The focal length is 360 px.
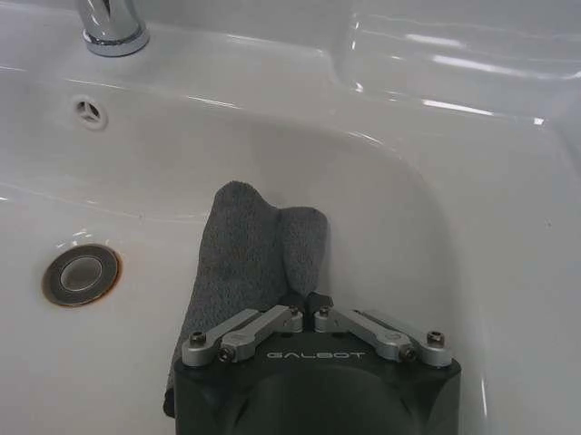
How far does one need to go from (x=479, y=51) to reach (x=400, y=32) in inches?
2.35

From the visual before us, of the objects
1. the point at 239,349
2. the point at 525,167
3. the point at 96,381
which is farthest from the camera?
the point at 96,381

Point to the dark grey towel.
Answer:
(247,249)

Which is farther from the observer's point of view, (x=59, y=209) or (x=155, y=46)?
(x=59, y=209)

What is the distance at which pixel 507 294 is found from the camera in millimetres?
173

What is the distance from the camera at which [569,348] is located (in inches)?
6.26

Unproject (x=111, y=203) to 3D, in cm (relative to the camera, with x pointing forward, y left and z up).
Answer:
(32.4, 16.0, 1.6)

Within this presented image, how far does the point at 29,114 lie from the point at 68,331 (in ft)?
0.582

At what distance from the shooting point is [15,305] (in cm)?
28.0

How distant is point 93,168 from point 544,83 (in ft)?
1.192

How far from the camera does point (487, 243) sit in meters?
0.189

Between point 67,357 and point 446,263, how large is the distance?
268mm

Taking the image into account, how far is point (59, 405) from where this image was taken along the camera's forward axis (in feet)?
0.784

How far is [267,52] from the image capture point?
0.294 meters

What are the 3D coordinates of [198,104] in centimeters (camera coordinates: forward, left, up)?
(25.6, 6.3, 8.4)

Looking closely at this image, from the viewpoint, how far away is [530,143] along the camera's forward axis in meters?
0.240

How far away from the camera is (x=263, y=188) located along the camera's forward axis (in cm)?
28.5
